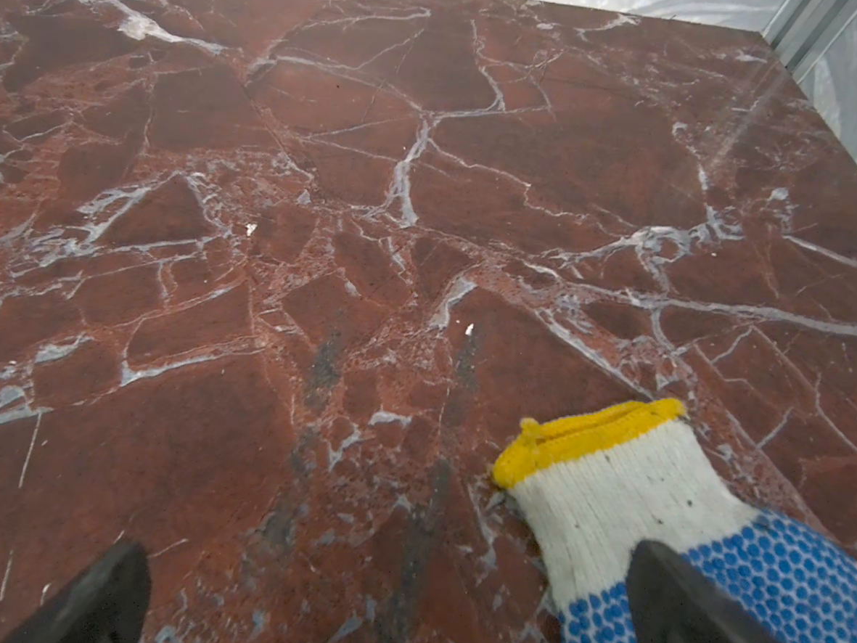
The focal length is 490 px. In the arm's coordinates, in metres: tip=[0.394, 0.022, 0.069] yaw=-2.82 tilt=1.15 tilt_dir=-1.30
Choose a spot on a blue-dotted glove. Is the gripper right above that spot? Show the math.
Blue-dotted glove: at (646, 509)
Spot straight below the gripper: (364, 610)
Offset right in the image ≈ 0.090 m
Offset up in the image ≈ 0.027 m
Image right, in the arm's axes = (cos(yaw), sin(yaw)) = (cos(-2.82), sin(-2.82)) = (-0.949, -0.316)
Image up, in the arm's axes = (-sin(yaw), cos(yaw)) = (0.316, -0.949)
Move = offset right · image right + offset up · image up = 0.090 · (-0.949, -0.316) + 0.027 · (0.316, -0.949) = (-0.077, -0.054) m
Target = tip + move = (0.394, 0.022) + (-0.077, -0.054) = (0.317, -0.032) m
Distance to move = √((-0.077)² + (-0.054)²) = 0.094 m
Lined up (within 0.02 m)? 0.094 ≥ 0.02, so no
